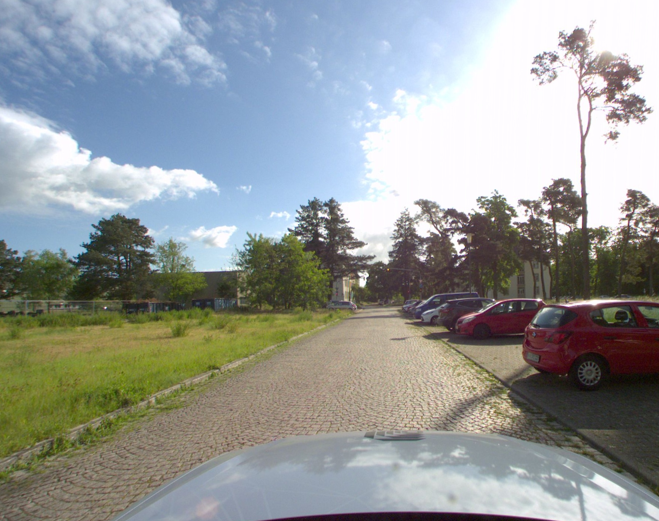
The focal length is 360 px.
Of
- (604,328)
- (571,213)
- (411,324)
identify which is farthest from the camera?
(571,213)

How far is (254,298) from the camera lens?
1876 inches

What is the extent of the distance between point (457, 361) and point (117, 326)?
880 inches

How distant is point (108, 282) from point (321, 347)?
68.5 metres

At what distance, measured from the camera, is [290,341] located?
582 inches

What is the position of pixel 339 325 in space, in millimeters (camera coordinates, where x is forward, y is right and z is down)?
(24417, 827, 4359)

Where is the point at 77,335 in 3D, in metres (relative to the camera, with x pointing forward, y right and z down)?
(21.06, -12.90, 3.98)

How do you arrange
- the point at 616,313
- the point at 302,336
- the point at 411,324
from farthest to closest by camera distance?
the point at 411,324, the point at 302,336, the point at 616,313

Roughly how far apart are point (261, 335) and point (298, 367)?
26.3 ft

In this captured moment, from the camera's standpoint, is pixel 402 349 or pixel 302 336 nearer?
pixel 402 349

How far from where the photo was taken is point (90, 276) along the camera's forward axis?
70333 millimetres

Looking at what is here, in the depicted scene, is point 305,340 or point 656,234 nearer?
point 305,340

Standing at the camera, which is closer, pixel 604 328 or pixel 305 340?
pixel 604 328

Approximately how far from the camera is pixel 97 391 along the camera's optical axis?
616cm

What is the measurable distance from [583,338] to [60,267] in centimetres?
9254

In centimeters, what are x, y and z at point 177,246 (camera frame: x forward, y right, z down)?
(7879, -2947, -240)

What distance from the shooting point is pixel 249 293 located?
49214 millimetres

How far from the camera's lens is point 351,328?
67.6 feet

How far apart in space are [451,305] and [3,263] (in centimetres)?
9664

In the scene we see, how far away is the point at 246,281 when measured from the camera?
1910 inches

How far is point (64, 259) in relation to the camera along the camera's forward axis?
80.4 metres

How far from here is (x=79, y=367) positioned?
9.17 metres

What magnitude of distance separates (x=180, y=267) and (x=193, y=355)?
2837 inches
